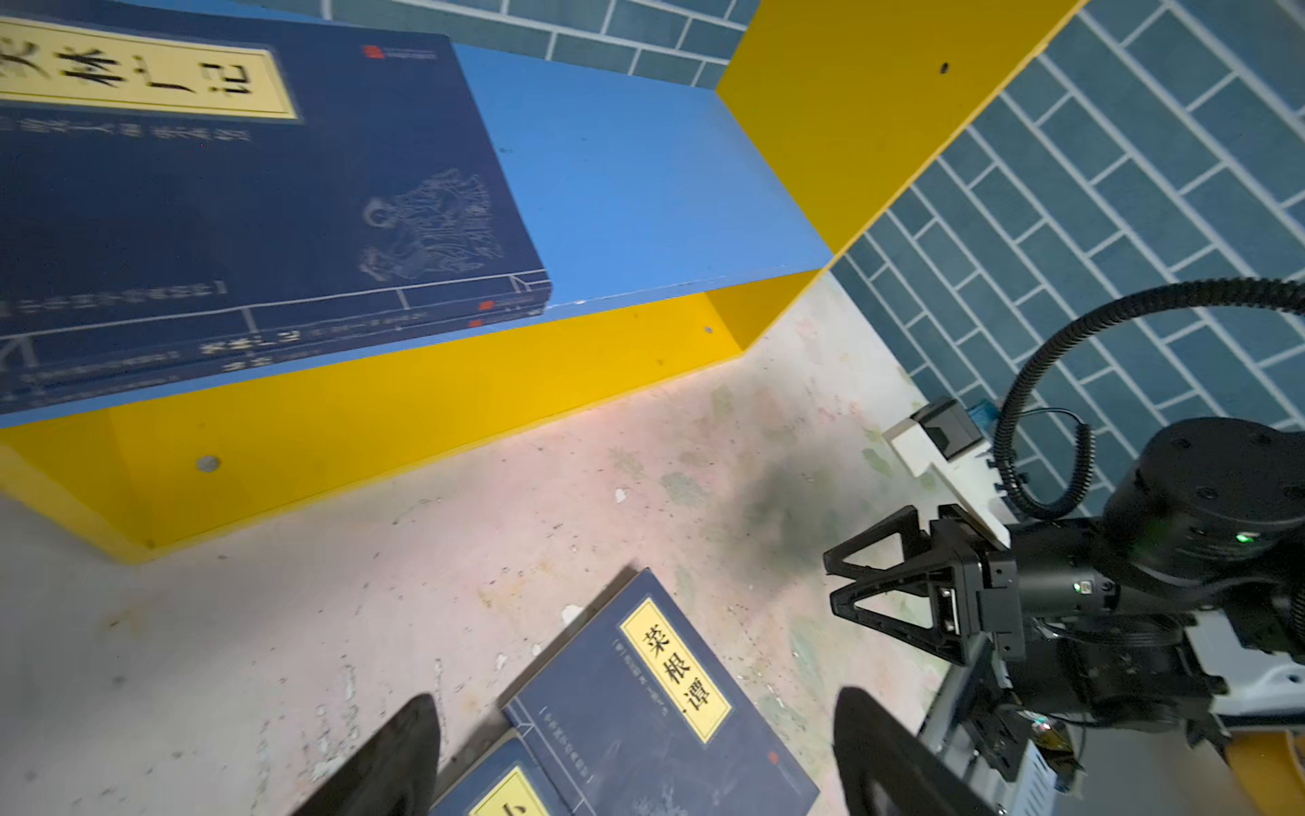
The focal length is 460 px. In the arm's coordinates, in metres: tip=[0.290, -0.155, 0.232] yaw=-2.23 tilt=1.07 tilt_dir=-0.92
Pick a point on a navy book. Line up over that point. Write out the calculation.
Navy book: at (255, 196)
Spot straight below the gripper: (466, 735)
Offset right in the image ≈ -0.125 m
Offset up in the image ≈ 0.153 m
Image right, in the arm's axes = (cos(yaw), sin(yaw)) = (cos(-2.23), sin(-2.23)) = (-0.612, -0.790)
Image up, in the arm's axes = (-sin(yaw), cos(yaw)) = (0.790, -0.612)
Move = offset right · image right + offset up · image up = -0.125 · (-0.612, -0.790) + 0.153 · (0.790, -0.612) = (0.197, 0.005) m
New position = tip + move = (0.290, -0.155) + (0.197, 0.005) = (0.487, -0.150) m
Distance to move = √(0.197² + 0.005²) = 0.197 m
Lined up to begin with (within 0.02 m)? 0.197 ≥ 0.02, so no
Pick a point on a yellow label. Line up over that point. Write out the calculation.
Yellow label: at (111, 75)
Spot straight below the gripper: (466, 735)
Offset right in the image ≈ -0.170 m
Offset up in the image ≈ 0.176 m
Image right, in the arm's axes = (cos(yaw), sin(yaw)) = (cos(-2.23), sin(-2.23)) = (-0.612, -0.790)
Image up, in the arm's axes = (-sin(yaw), cos(yaw)) = (0.790, -0.612)
Move = offset right · image right + offset up · image up = -0.170 · (-0.612, -0.790) + 0.176 · (0.790, -0.612) = (0.243, 0.027) m
New position = tip + move = (0.290, -0.155) + (0.243, 0.027) = (0.533, -0.128) m
Distance to move = √(0.243² + 0.027²) = 0.244 m
Lined up to begin with (within 0.02 m)? 0.244 ≥ 0.02, so no
